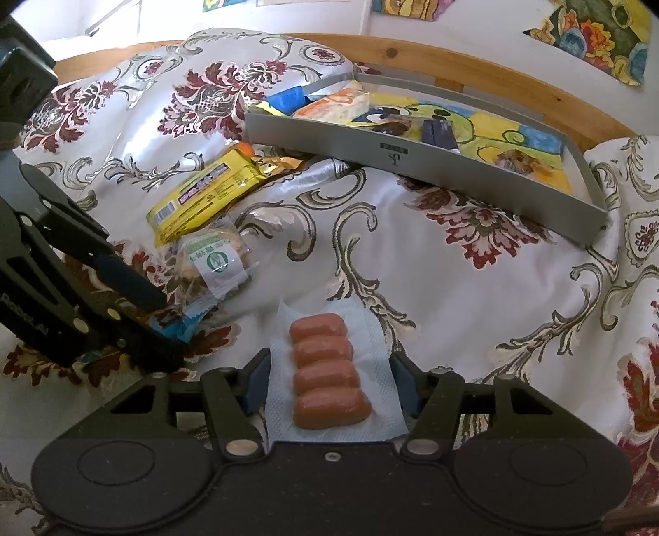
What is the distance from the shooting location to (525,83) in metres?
0.325

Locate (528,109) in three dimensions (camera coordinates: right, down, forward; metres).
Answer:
(0.301, -0.269, 0.346)

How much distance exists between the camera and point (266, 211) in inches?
8.70

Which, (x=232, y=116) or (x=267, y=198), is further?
(x=232, y=116)

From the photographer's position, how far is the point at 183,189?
0.237 metres

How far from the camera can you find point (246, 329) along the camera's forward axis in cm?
17.3

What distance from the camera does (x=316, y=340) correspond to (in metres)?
0.144

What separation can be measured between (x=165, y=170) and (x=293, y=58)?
10.30 inches

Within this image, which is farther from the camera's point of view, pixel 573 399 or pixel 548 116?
pixel 548 116

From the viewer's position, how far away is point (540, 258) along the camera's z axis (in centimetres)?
18.5

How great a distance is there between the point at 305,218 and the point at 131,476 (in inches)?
7.78

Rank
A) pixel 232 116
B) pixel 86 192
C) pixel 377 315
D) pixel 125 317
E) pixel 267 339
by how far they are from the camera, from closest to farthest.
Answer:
pixel 125 317 → pixel 267 339 → pixel 377 315 → pixel 86 192 → pixel 232 116

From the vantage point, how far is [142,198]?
0.828 feet

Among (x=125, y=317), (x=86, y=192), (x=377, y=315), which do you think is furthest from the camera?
(x=86, y=192)

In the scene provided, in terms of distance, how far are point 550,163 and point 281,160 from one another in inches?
12.65

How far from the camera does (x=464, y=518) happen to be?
0.034m

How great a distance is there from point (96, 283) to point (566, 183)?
1.491 feet

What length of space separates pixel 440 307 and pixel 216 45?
50.2 cm

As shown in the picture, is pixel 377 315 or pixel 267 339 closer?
pixel 267 339

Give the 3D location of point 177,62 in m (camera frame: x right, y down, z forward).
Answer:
(-0.230, -0.327, 0.323)

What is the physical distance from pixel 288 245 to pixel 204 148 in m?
0.184

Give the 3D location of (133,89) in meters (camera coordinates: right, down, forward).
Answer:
(-0.307, -0.299, 0.327)

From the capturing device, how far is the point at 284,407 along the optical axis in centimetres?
12.5
